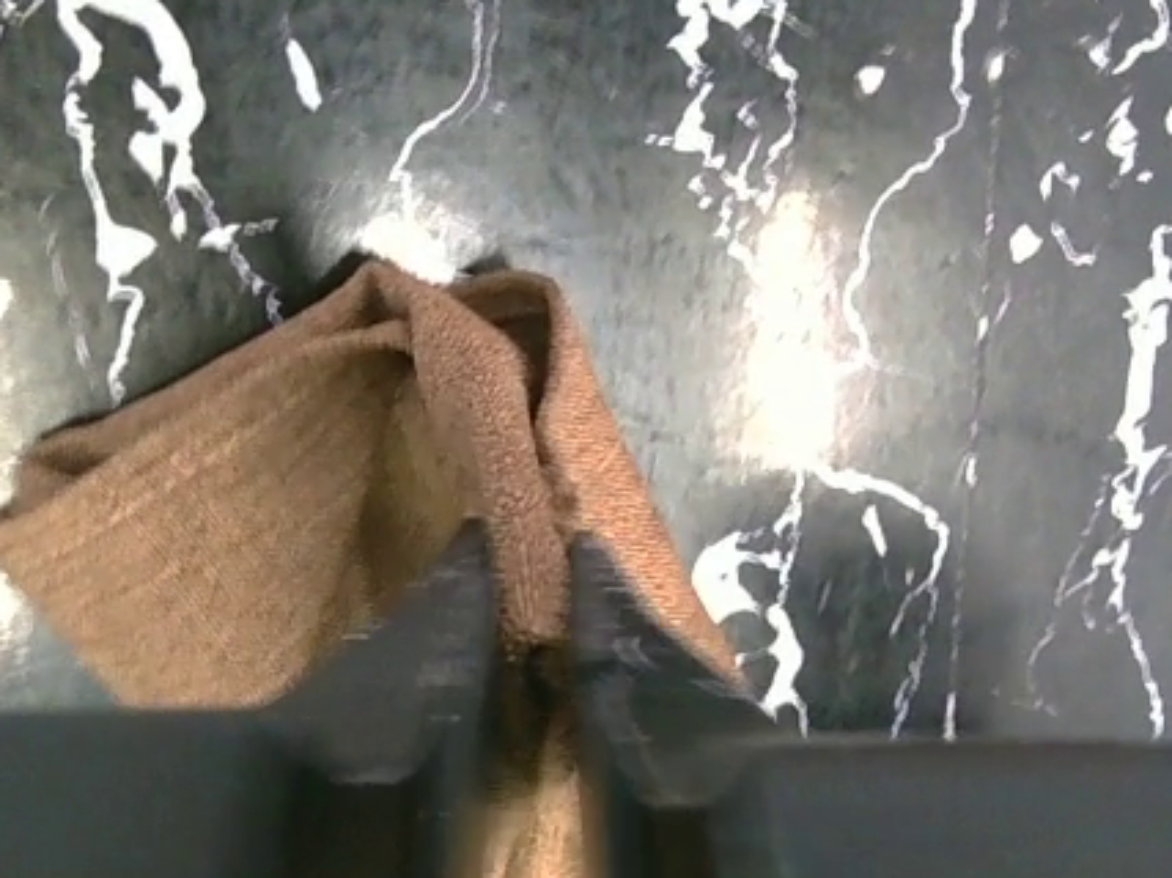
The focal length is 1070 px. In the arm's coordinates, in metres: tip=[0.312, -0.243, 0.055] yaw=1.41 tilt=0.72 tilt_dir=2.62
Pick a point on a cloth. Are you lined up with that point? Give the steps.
Cloth: pixel (204, 533)
Where the gripper would land if it went straight down: (464, 477)
Offset right in the picture ≈ -0.045 m
Offset up in the picture ≈ -0.005 m
Picture right, in the arm's axes = (cos(yaw), sin(yaw)) = (cos(1.41), sin(1.41)) = (0.160, 0.987)
Picture up, in the arm's axes = (-sin(yaw), cos(yaw)) = (-0.987, 0.160)
Move = offset right * picture right + offset up * picture up = -0.045 * (0.160, 0.987) + (-0.005) * (-0.987, 0.160) = (-0.002, -0.045) m
New position = tip + move = (0.312, -0.243) + (-0.002, -0.045) = (0.310, -0.288) m
Length of the move = sqrt((-0.002)^2 + (-0.045)^2) = 0.045 m
Lined up (within 0.02 m)? 0.045 >= 0.02, so no
